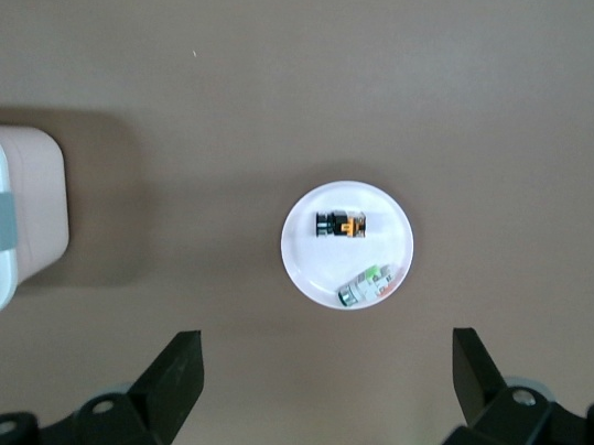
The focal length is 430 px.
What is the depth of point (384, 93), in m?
0.579
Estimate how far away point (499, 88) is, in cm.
57.5
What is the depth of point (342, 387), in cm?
64.5
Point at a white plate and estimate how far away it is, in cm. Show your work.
Pixel: (322, 263)
Edges: (281, 245), (412, 245)
Apparent span = 412 - 281 = 131 px
True span ≈ 18.4 cm
Distance = focal length * true span / apparent span = 430 * 18.4 / 131 = 60.4 cm
